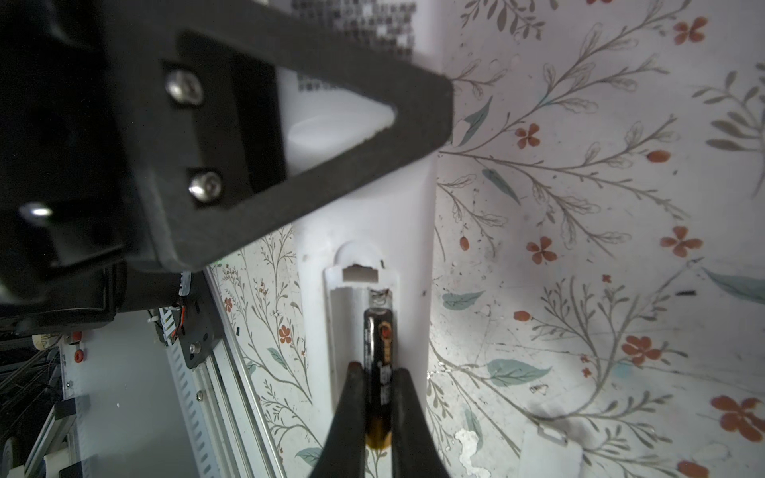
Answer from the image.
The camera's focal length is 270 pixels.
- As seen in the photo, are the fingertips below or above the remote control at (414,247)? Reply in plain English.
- The fingertips appear below the remote control at (414,247) in the photo.
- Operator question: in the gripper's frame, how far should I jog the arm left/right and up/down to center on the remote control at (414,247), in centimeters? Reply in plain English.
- Aligning the claw with the remote control at (414,247) in gripper coordinates takes 1.2 centimeters right and 4.6 centimeters up.
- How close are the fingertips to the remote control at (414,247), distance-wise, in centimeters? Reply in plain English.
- The gap from the gripper tips to the remote control at (414,247) is around 4.8 centimeters.
